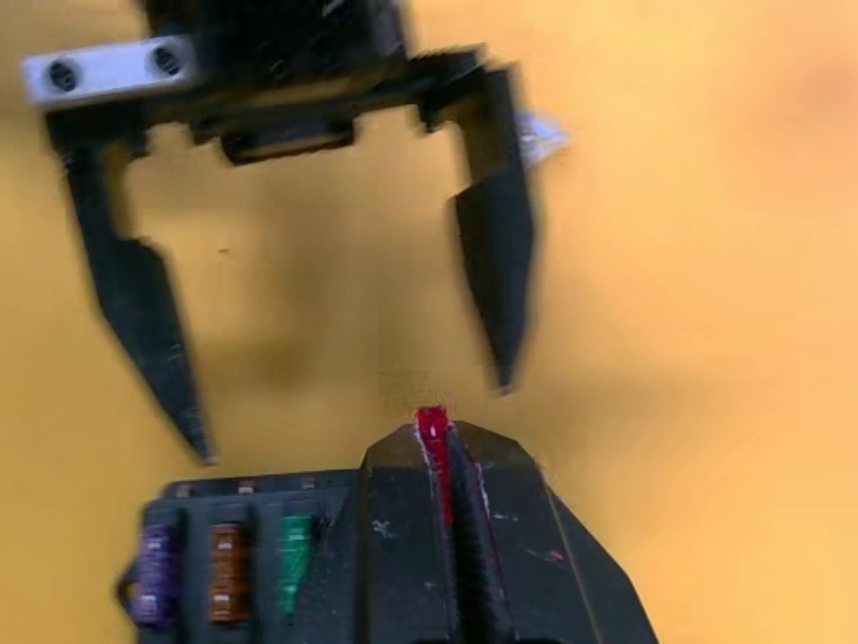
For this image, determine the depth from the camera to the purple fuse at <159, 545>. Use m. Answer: Approximately 0.142 metres.
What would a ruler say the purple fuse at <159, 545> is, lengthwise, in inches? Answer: My estimate is 0.9 inches.
